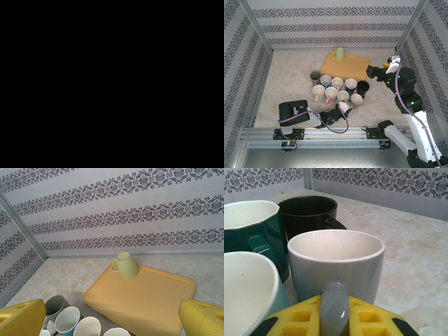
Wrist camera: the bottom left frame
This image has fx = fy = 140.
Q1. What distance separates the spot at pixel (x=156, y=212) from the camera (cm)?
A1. approximately 58.5 cm

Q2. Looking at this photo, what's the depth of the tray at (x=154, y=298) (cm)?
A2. approximately 51.2 cm

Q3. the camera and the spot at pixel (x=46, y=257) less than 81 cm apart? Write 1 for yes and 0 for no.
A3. 0

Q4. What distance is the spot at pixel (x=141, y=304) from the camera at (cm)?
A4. approximately 50.7 cm

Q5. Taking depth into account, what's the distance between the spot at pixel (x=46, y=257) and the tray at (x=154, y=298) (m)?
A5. approximately 0.815 m

